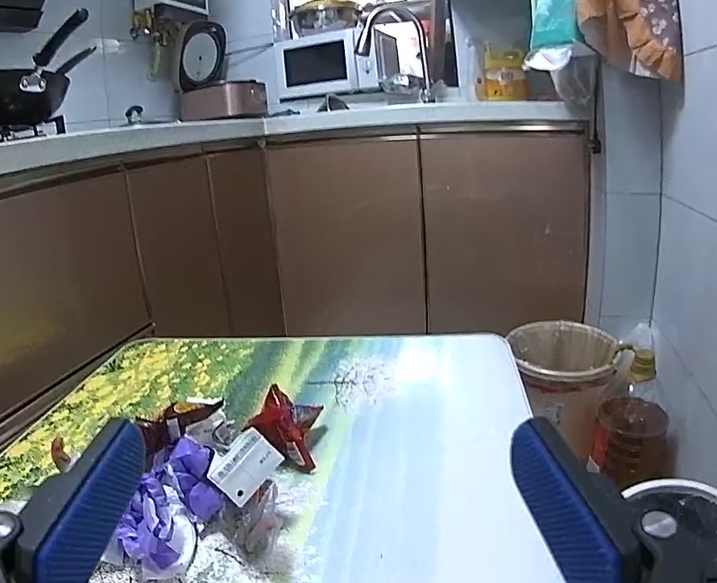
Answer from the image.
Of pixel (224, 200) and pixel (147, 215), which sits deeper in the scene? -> pixel (224, 200)
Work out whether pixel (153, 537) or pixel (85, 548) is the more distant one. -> pixel (153, 537)
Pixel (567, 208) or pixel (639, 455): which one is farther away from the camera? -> pixel (567, 208)
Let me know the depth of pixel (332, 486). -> 16.3 in
